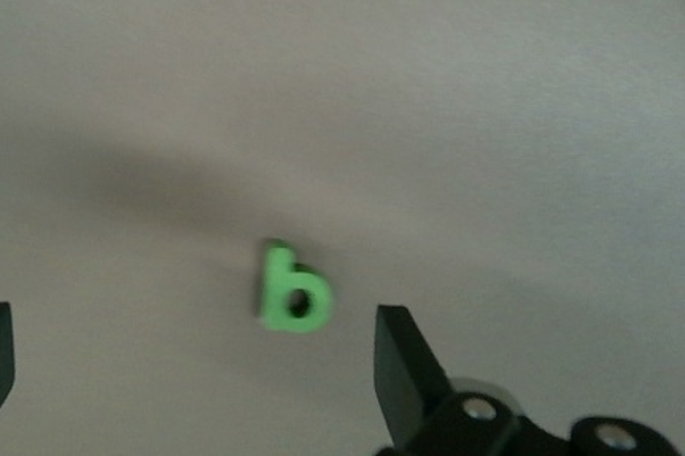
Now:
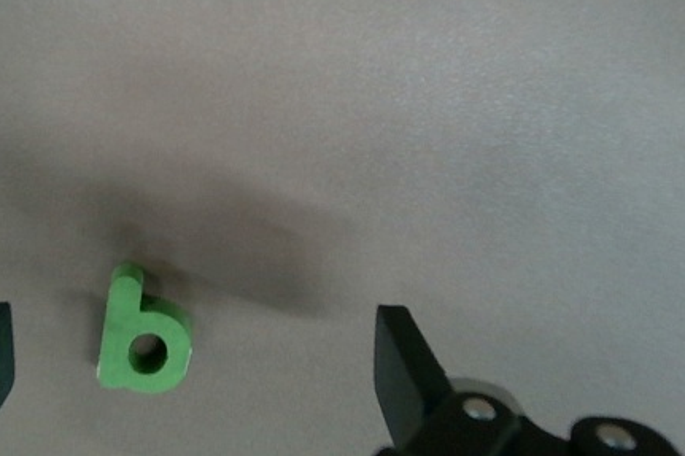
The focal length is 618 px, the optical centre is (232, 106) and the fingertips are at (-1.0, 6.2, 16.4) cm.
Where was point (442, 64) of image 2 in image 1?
[493, 75]
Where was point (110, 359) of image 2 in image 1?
[270, 309]
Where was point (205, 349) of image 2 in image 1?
[342, 298]
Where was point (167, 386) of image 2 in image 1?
[315, 327]
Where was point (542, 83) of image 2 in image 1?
[571, 83]
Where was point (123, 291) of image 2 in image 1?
[277, 258]
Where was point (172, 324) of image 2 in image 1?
[314, 281]
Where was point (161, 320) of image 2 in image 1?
[305, 278]
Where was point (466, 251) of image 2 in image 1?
[526, 212]
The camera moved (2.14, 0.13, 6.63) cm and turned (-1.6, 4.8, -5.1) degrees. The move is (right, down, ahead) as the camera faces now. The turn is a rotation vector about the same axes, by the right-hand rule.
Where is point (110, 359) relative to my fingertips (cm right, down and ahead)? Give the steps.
In image 1: (270, 309)
Lens distortion: small
Corrected for the turn = (270, 309) rotated by (1.6, -4.8, 5.1) degrees = (201, 290)
Disparity in x = 201 - 110 = 91 px
Pixels from centre = 201 - 232 = -31 px
Depth = (focal length × move right - pixels from centre × move ahead) / disparity = (618 × 2.14 - (-31) × 6.63) / 91 = (1322.52 - (-205.53)) / 91 = 1528.05 / 91 = 16.8 cm
Right of the camera = (x - centre x) × depth / focal length = (110 - 232) × 16.8 / 618 = -3.3 cm
Down from the camera = (y - centre y) × depth / focal length = (359 - 106) × 16.8 / 618 = 6.9 cm
Offset = (right, down, depth) - fingertips = (-3.3, 6.9, 16.8) - (-1.0, 6.2, 16.4) = (-2.3, 0.7, 0.4) cm
Between the fingers? maybe
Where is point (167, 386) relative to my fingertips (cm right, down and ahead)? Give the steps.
In image 1: (315, 327)
Lens distortion: small
Corrected for the turn = (315, 327) rotated by (1.6, -4.8, 5.1) degrees = (243, 311)
Disparity in x = 243 - 167 = 76 px
Pixels from centre = 243 - 232 = 11 px
Depth = (focal length × move right - pixels from centre × move ahead) / disparity = (618 × 2.14 - 11 × 6.63) / 76 = (1322.52 - 72.93) / 76 = 1249.59 / 76 = 16.4 cm
Right of the camera = (x - centre x) × depth / focal length = (167 - 232) × 16.4 / 618 = -1.7 cm
Down from the camera = (y - centre y) × depth / focal length = (386 - 106) × 16.4 / 618 = 7.4 cm
Offset = (right, down, depth) - fingertips = (-1.7, 7.4, 16.4) - (-1.0, 6.2, 16.4) = (-0.7, 1.2, 0.0) cm
Between the fingers? maybe
